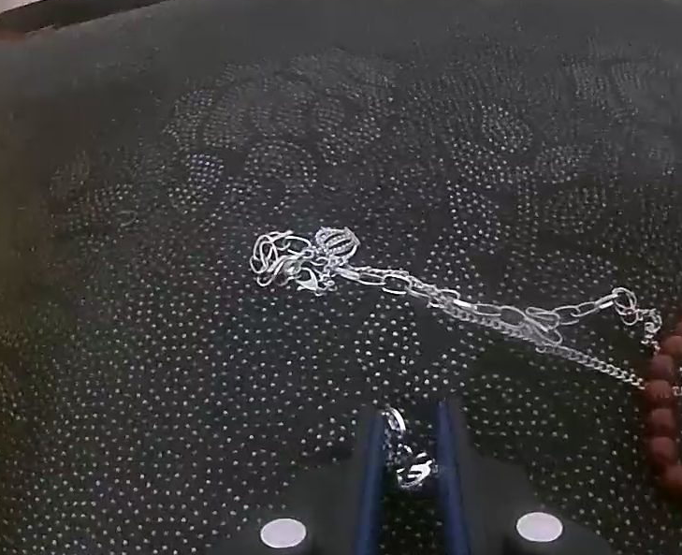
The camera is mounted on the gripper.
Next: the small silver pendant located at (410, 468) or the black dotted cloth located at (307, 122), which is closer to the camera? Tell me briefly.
Closer: the small silver pendant
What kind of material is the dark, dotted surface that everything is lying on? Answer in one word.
Fabric
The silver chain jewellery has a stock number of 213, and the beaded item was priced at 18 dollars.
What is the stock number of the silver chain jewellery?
213
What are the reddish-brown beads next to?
The reddish-brown beads are next to the right end of the silver chains.
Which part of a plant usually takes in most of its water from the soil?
The roots
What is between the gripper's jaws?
A small shiny silver item
